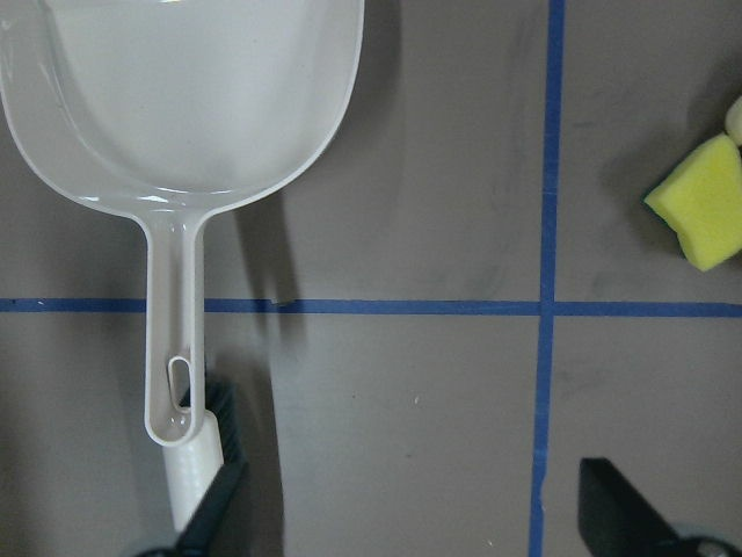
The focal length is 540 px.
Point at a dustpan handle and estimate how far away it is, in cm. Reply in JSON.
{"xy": [174, 238], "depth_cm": 31.1}
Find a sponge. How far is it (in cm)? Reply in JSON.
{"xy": [699, 197], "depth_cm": 31.7}
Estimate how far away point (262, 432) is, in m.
0.392
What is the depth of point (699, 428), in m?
0.368
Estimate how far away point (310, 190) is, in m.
0.364
